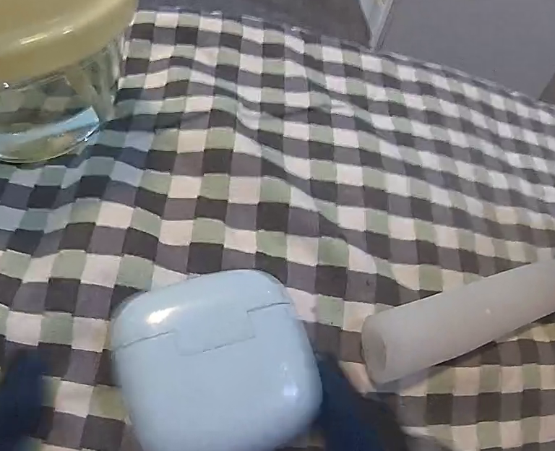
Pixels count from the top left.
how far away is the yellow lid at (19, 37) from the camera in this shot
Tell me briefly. About 9.5 centimeters.
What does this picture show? A rounded case, a pale cylinder and a clear container with a lid sit on a checkered cloth, with dark gripper fingers at the bottom.
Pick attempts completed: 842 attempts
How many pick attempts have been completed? 842 pick attempts have been completed.
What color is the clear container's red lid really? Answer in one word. Yellow
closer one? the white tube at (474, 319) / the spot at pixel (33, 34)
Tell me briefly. The spot at pixel (33, 34), by the look of it.
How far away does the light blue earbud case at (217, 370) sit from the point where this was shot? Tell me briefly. 9.8 centimeters or so.
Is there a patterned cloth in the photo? Yes, a patterned cloth covers the surface.
